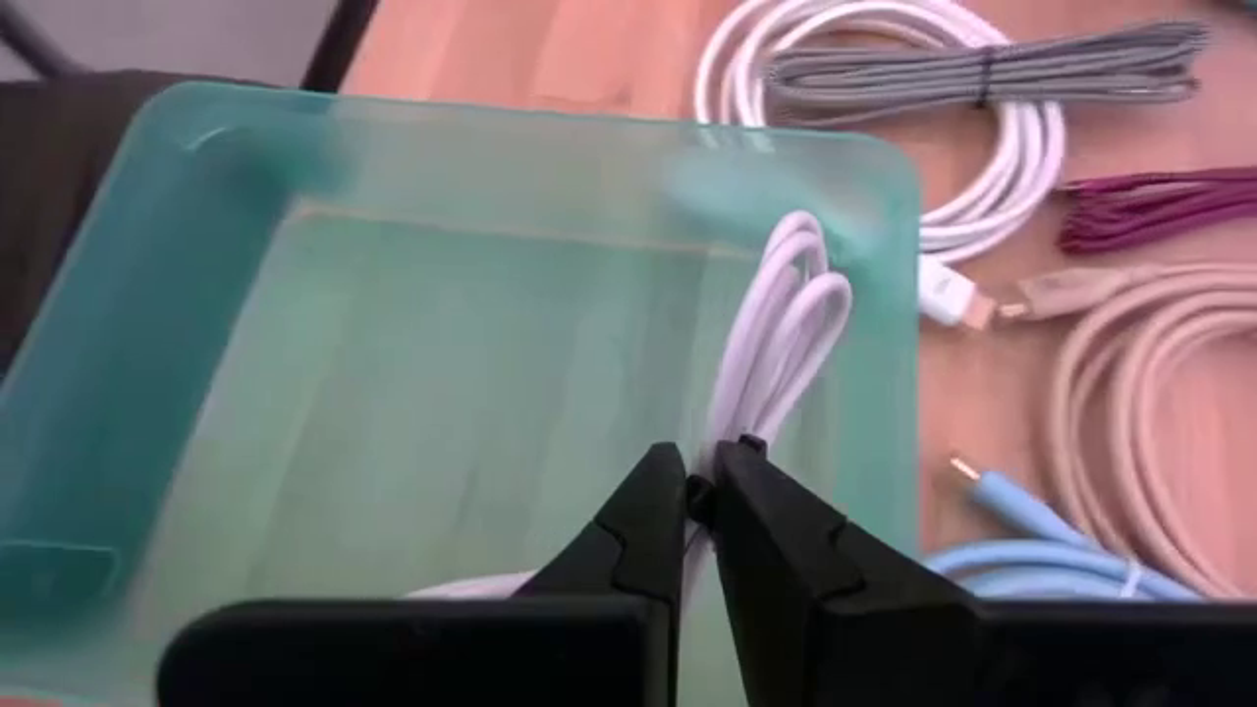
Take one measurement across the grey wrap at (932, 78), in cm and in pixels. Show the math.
Real size ≈ 16.3 cm
Opposite edges: (767, 89), (1192, 61)
Apparent size = √((1192 - 767)² + (89 - 61)²) = 426 px
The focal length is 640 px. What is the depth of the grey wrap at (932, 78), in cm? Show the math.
Depth = focal length × real size / apparent size = 640 × 16.3 / 426 = 24.5 cm
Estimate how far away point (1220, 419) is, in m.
0.218
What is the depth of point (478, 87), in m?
0.289
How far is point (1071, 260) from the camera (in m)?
0.240
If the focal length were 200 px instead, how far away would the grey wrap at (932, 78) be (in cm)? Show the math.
Depth = focal length × real size / apparent size = 200 × 16.3 / 426 = 7.7 cm
